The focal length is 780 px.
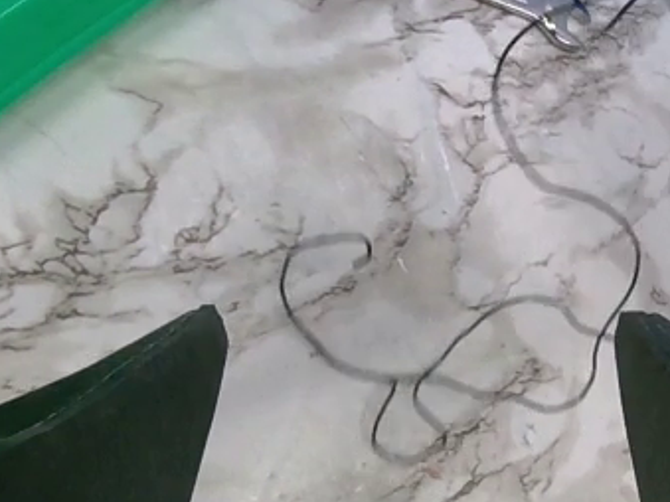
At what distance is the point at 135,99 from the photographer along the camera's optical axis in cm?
28.2

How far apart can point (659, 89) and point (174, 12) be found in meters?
0.26

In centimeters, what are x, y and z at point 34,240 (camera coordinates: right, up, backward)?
(-9.4, 0.4, -26.2)

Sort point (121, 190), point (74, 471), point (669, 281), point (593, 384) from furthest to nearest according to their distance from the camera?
point (669, 281), point (593, 384), point (121, 190), point (74, 471)

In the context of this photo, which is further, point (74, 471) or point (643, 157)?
point (643, 157)

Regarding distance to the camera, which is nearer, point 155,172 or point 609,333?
point 155,172

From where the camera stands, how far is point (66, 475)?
0.09 meters

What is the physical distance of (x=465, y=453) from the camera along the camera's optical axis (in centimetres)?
31.4

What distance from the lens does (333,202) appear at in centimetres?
30.6

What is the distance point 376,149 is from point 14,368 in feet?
0.50

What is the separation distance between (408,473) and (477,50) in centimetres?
18.8

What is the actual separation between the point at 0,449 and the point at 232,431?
0.642 ft

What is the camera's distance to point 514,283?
0.34 m

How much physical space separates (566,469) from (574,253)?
98 mm

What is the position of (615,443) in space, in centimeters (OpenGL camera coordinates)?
(13.1, -9.0, -34.7)

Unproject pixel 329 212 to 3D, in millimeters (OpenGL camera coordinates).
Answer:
(-1, 15, -306)

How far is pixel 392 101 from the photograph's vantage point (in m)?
0.33

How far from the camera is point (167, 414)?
125mm

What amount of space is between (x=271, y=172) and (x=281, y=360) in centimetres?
7.0

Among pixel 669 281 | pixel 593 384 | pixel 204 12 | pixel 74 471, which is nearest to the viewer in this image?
pixel 74 471

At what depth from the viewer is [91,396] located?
103mm

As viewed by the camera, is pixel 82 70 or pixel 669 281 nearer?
pixel 82 70

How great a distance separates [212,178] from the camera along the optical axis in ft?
0.95
